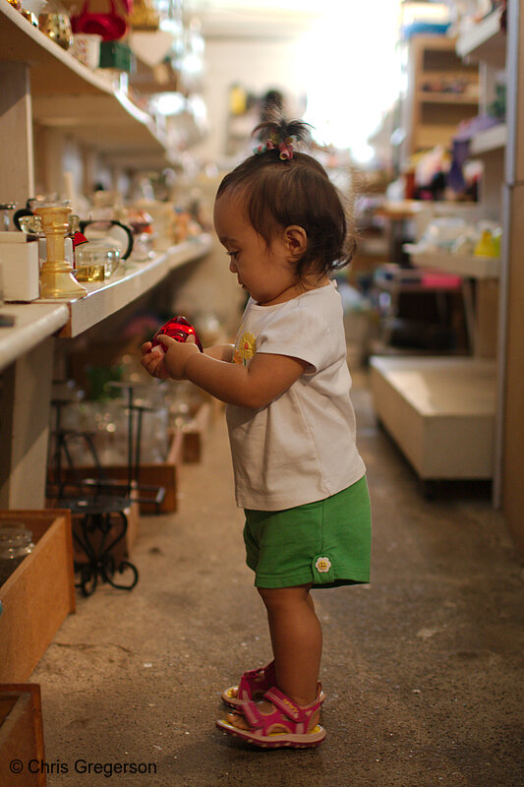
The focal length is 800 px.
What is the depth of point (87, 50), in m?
2.114
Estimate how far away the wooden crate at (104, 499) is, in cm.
214.8
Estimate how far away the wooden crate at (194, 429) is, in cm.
324.0
